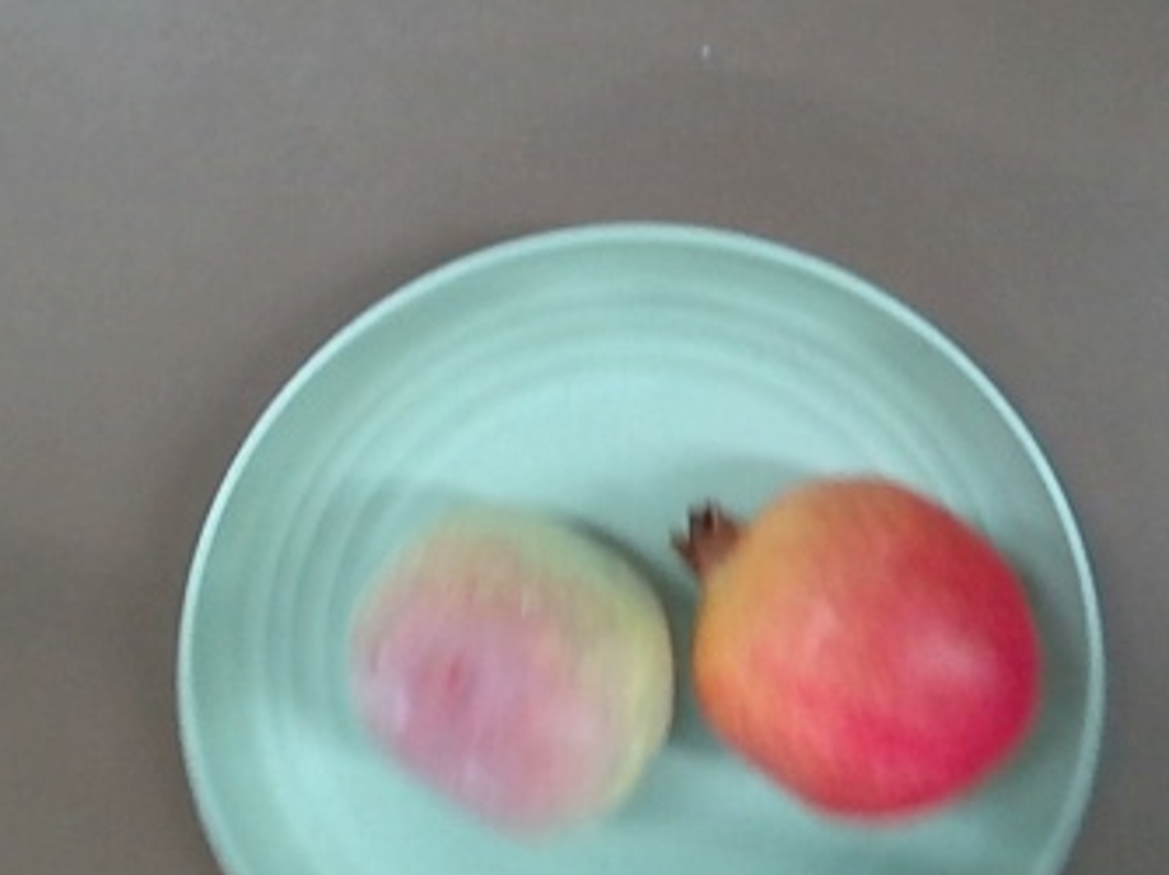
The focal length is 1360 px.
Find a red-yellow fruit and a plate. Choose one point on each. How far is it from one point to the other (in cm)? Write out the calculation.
Red-yellow fruit: pixel (866, 659), depth ≈ 28.6 cm
Plate: pixel (610, 379), depth ≈ 33.6 cm
Offset across the image ≈ 8.1 cm
Depth offset = 33.6 - 28.6 = 5.0 cm
Distance = √(offset across the image² + depth offset²) = √(8.1² + 5.0²) = 9.5 cm
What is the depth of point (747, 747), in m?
0.30
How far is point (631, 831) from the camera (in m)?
0.35
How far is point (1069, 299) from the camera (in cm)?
33.3
